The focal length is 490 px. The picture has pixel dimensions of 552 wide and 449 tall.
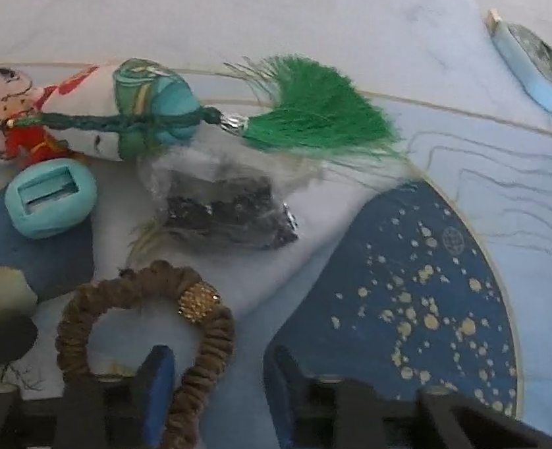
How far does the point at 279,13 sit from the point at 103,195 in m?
0.17

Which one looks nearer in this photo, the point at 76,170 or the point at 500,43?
the point at 76,170

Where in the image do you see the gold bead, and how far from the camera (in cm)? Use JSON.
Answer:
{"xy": [199, 300], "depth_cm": 17.1}

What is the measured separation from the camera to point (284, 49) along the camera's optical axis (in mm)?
274

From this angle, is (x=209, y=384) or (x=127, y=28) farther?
(x=127, y=28)

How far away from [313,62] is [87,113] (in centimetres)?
14.0

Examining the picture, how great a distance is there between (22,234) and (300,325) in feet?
0.39

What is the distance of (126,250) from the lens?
7.64 inches

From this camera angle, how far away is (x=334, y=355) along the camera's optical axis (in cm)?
17.7

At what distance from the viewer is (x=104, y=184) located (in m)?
0.21

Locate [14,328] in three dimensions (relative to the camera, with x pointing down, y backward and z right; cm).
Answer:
(3.6, -15.2, -9.1)

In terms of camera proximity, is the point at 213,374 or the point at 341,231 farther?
the point at 341,231

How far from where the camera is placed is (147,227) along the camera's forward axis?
20.1cm

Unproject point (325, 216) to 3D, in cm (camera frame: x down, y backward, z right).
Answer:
(-0.3, -21.0, 2.1)

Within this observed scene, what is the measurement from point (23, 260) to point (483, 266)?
199 mm

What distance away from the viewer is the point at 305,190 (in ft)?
0.71

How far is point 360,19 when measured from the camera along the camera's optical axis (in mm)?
298

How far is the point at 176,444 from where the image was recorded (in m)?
0.14
